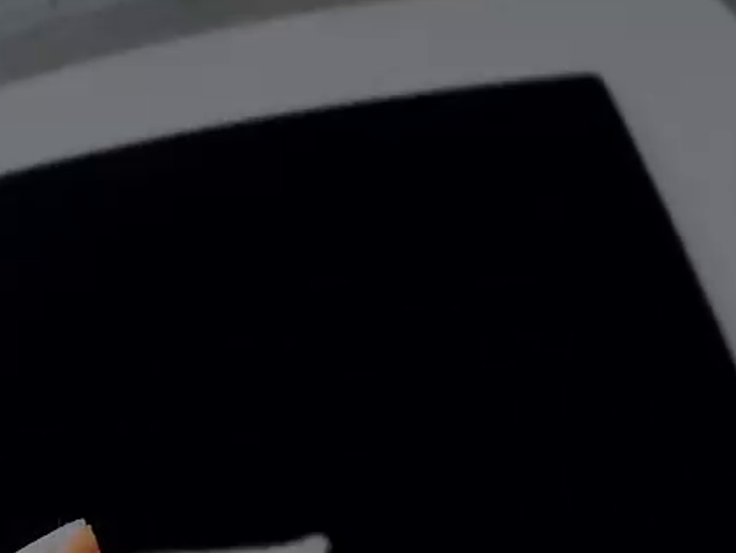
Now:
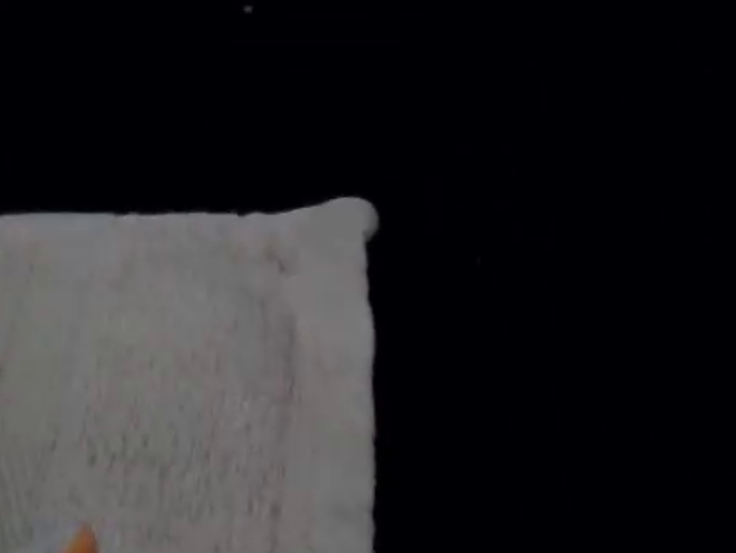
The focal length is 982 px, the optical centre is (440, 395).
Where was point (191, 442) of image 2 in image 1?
out of view
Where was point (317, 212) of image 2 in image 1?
[296, 539]
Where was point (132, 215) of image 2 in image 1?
[208, 548]
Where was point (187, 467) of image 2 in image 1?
out of view
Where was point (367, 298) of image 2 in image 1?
out of view
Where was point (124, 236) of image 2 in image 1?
out of view
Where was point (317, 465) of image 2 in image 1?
out of view
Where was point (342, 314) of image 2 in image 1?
out of view
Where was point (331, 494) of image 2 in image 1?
out of view
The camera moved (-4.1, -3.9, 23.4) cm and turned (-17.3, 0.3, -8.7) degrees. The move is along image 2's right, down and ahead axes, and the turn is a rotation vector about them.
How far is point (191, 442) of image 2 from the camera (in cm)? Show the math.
Same point in image 1: out of view, so can't triangulate
Depth by eye ≈ 18.5 cm
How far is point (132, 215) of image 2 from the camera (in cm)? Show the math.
Same point in image 1: (208, 548)
Lens distortion: too large to triangulate
Depth by eye ≈ 21.0 cm
